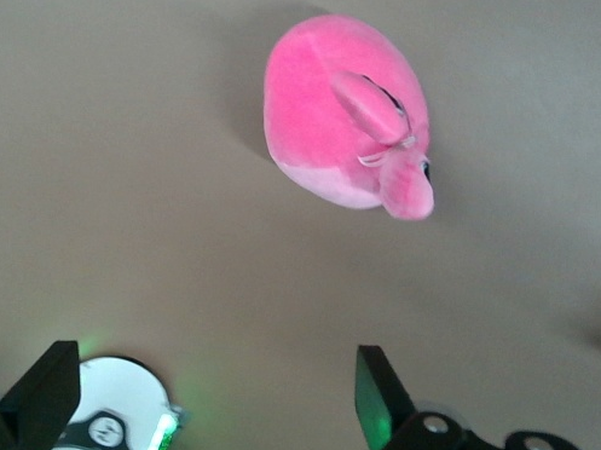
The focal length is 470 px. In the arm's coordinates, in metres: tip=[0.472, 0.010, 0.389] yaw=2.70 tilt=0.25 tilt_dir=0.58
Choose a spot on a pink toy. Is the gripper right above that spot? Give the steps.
Pink toy: pixel (345, 107)
Going straight down, the gripper lands at: (280, 155)
Offset right in the image ≈ 0.056 m
Offset up in the image ≈ 0.067 m
Image right, in the arm's axes = (cos(yaw), sin(yaw)) = (cos(2.70), sin(2.70)) = (-0.904, 0.427)
Image up, in the arm's axes = (-sin(yaw), cos(yaw)) = (-0.427, -0.904)
Move = offset right * image right + offset up * image up = 0.056 * (-0.904, 0.427) + 0.067 * (-0.427, -0.904) = (-0.079, -0.037) m
New position = tip + move = (0.472, 0.010) + (-0.079, -0.037) = (0.393, -0.027) m
Distance to move = sqrt((-0.079)^2 + (-0.037)^2) = 0.087 m
Lined up (within 0.02 m)? 0.087 >= 0.02, so no
